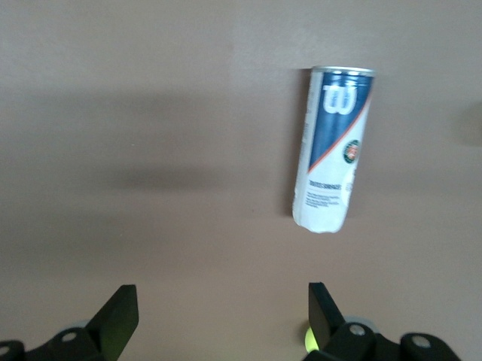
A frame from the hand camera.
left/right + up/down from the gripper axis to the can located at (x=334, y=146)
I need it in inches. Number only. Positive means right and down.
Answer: 4.9, -3.2
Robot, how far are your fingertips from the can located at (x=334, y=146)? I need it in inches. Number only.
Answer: 9.8
